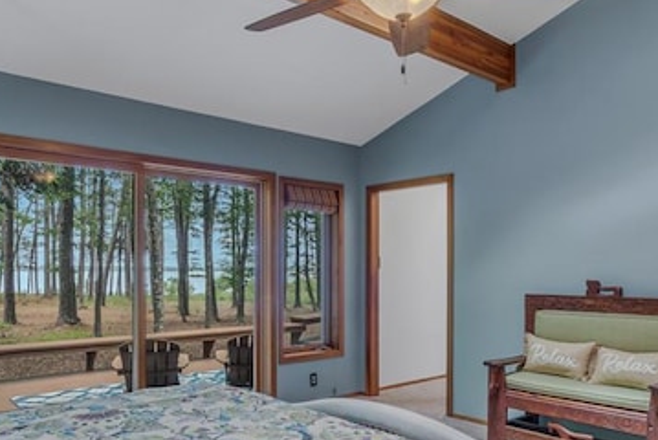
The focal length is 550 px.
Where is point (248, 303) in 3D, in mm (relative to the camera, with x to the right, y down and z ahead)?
(-714, 734, 4720)

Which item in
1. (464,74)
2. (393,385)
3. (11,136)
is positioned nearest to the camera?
(11,136)

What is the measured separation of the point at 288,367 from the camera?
481cm

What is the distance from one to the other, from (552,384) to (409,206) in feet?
9.97

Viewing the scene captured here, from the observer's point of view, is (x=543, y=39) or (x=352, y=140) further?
(x=352, y=140)

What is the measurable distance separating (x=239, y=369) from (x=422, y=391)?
2121 mm

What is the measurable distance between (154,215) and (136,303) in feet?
2.31

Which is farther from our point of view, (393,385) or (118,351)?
(393,385)

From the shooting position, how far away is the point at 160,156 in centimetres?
407

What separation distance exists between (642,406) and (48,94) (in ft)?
13.3

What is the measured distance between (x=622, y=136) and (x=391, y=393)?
3.08 m

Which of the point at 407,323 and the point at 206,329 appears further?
the point at 407,323

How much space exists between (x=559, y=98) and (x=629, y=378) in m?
2.03

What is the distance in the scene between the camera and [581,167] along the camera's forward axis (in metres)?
4.26

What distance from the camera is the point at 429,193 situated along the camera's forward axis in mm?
6643

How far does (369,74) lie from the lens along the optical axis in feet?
14.9

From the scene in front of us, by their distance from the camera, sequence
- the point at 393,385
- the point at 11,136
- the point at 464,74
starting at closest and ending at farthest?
the point at 11,136
the point at 464,74
the point at 393,385

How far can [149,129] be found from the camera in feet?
13.2

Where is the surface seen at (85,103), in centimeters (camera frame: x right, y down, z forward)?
(-166, -79, 368)

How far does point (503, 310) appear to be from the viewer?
4.57 m

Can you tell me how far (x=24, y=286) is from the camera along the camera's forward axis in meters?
3.46

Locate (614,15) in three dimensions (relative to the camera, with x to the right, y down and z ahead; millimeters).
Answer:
(1877, -1336, 4235)

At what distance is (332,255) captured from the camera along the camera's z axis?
212 inches
